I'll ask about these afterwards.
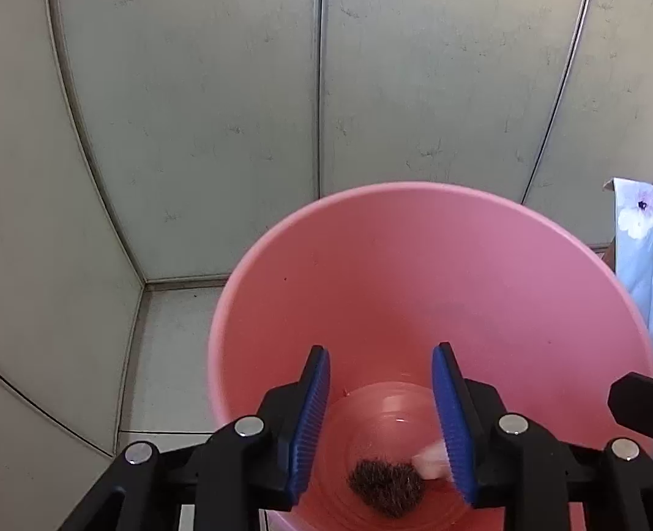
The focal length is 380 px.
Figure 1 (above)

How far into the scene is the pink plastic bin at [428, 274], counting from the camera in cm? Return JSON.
{"answer_cm": 26.6}
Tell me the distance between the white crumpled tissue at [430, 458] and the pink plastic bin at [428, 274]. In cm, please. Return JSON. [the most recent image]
{"answer_cm": 14.6}
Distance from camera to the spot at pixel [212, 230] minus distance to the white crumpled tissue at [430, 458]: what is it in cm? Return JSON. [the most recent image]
{"answer_cm": 38.4}
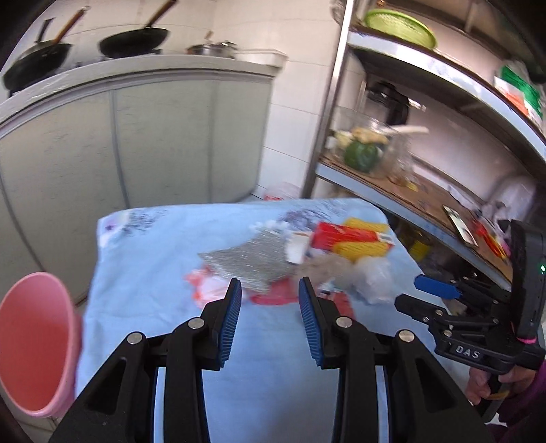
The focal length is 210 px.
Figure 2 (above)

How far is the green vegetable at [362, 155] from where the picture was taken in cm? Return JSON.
{"answer_cm": 48.9}
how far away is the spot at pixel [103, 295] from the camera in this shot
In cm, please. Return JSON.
{"answer_cm": 19.0}
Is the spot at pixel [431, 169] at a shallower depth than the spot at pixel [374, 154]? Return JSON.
{"answer": false}
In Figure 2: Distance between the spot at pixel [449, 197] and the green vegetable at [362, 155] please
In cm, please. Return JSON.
{"answer_cm": 45.8}
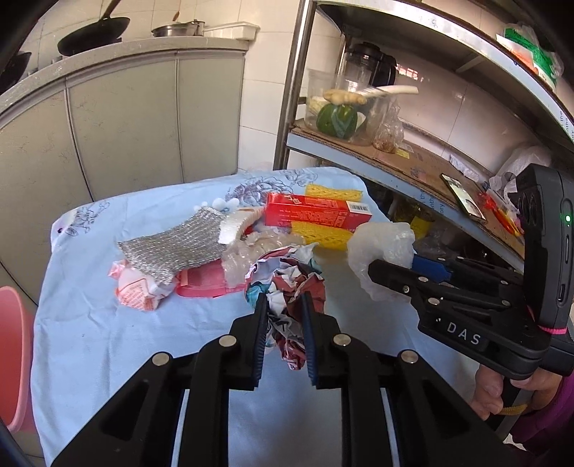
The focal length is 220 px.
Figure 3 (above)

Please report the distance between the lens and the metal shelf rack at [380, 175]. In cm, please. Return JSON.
{"answer_cm": 44.2}
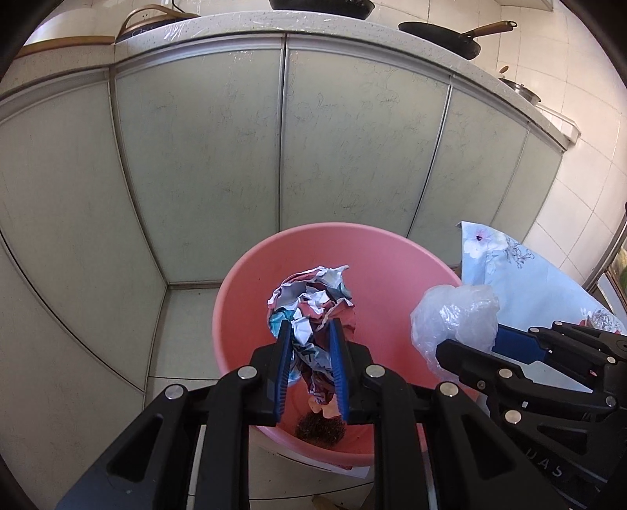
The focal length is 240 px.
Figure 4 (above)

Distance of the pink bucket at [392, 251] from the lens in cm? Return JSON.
{"answer_cm": 25.1}
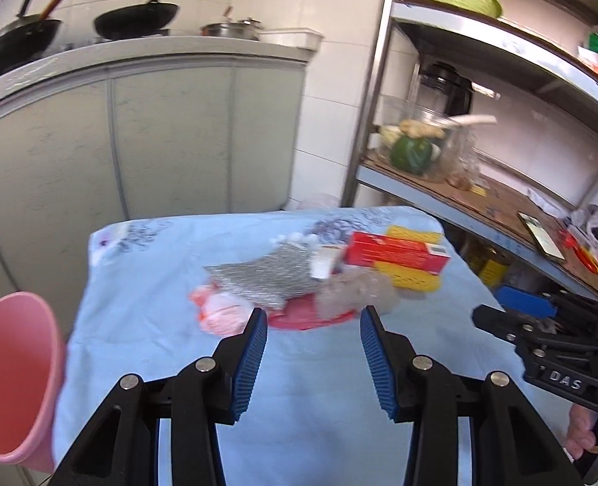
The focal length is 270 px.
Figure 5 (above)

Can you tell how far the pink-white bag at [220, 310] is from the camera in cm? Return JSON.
{"answer_cm": 21.3}
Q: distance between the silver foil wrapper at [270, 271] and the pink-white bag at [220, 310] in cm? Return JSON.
{"answer_cm": 6.7}
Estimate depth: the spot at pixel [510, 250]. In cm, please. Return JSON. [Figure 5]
{"answer_cm": 43.4}
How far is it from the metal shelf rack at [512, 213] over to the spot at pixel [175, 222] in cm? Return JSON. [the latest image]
{"answer_cm": 67.6}
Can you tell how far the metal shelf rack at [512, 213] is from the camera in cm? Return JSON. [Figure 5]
{"answer_cm": 47.0}
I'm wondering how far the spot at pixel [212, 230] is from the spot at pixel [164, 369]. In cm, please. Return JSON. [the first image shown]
{"answer_cm": 26.9}
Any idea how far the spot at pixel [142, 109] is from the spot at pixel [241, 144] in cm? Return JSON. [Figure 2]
{"answer_cm": 54.5}
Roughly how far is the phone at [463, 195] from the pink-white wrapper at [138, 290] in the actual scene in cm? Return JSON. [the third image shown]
{"answer_cm": 60.4}
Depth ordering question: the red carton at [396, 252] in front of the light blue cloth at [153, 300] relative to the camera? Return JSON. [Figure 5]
{"answer": false}
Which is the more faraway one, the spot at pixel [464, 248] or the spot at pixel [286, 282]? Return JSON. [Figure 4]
{"answer": "spot at pixel [464, 248]"}
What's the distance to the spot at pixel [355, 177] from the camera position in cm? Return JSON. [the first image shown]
{"answer_cm": 59.6}
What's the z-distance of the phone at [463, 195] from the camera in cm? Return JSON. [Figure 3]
{"answer_cm": 38.3}
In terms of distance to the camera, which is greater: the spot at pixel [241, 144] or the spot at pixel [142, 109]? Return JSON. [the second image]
{"answer": "spot at pixel [241, 144]"}
